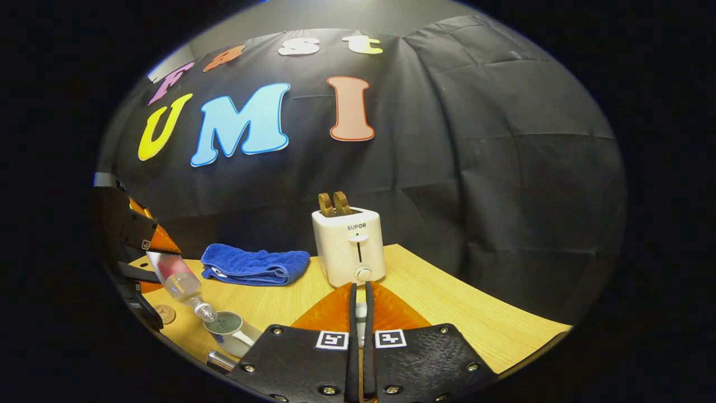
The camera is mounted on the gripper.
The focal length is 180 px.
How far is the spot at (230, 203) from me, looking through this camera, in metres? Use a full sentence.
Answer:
The z-distance from the camera to the spot at (230, 203) is 0.442 m.
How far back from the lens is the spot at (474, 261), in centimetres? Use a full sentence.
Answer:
The spot at (474, 261) sits 44.9 cm from the camera.
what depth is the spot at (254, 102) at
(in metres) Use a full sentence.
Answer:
In this image, the depth of the spot at (254, 102) is roughly 0.428 m.
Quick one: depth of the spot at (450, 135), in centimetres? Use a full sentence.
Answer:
In this image, the depth of the spot at (450, 135) is roughly 50.1 cm.
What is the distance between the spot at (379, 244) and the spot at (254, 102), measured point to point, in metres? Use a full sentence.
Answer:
The direct distance between the spot at (379, 244) and the spot at (254, 102) works out to 0.623 m.
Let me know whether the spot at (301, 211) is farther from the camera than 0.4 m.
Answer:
yep
